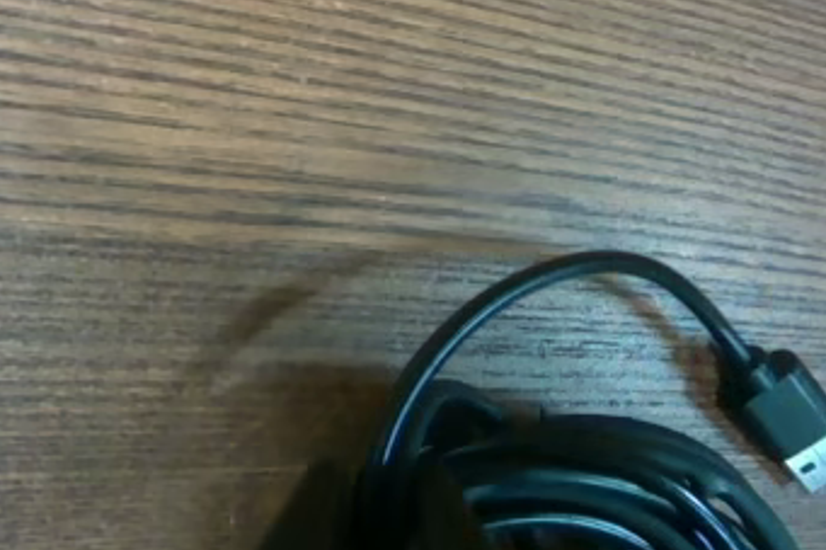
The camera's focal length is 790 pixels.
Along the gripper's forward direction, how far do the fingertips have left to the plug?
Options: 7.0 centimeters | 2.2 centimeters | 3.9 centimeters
3.9 centimeters

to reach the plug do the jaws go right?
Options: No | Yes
Yes

